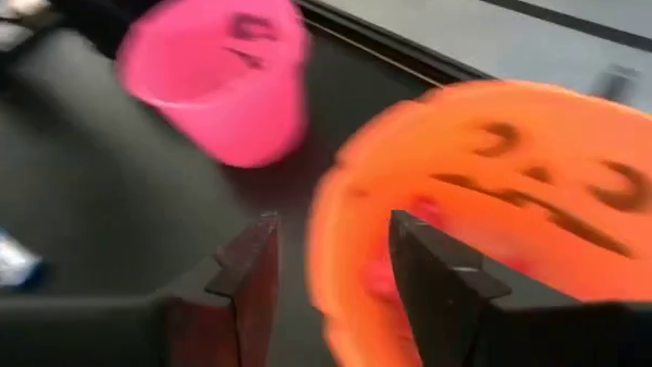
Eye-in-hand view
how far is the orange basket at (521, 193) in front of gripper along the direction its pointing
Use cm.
9.7
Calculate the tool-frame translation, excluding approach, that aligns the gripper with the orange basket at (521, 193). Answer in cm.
right 12.1, down 3.2
